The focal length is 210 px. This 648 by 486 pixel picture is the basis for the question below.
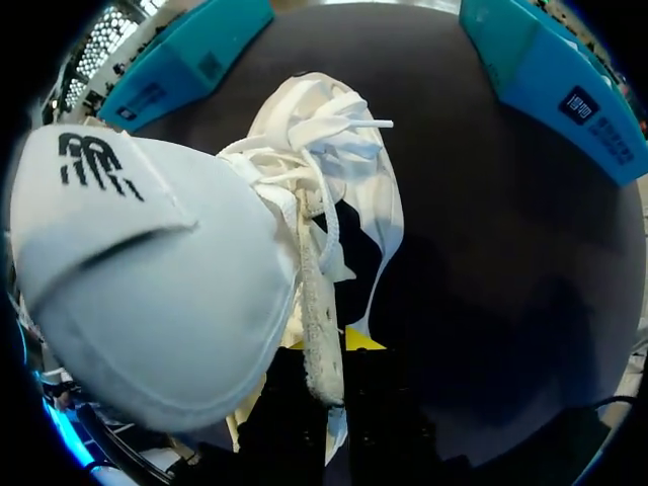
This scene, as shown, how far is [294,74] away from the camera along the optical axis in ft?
0.671

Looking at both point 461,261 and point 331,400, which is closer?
point 331,400

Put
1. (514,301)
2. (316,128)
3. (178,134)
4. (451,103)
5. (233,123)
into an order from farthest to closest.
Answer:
(178,134)
(233,123)
(451,103)
(514,301)
(316,128)

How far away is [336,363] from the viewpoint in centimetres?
7.0

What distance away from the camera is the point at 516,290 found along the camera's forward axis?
0.144 metres

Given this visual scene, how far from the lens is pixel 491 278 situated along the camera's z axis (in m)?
0.151

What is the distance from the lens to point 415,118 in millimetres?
173

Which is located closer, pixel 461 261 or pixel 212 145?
pixel 461 261

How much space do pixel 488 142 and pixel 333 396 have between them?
0.245 metres

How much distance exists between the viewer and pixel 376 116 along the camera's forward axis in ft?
0.591

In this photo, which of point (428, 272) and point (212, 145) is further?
point (212, 145)

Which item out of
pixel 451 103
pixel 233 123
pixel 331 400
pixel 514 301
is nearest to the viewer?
pixel 331 400

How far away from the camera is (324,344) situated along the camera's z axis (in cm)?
7.2

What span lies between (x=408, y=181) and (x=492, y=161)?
0.319 feet

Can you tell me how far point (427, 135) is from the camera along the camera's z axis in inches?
6.70

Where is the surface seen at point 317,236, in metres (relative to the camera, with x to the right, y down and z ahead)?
(-0.008, -0.005, 0.088)

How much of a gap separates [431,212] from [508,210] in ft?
0.275

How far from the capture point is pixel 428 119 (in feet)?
0.561

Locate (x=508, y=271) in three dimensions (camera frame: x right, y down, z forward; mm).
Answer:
(156, 21, 147)

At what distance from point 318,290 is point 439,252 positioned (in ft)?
0.403

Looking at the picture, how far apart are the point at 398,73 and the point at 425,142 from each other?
4.27 inches

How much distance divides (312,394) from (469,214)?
6.95 inches

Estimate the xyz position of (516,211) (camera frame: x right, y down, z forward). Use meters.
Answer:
(0.172, -0.036, 0.149)
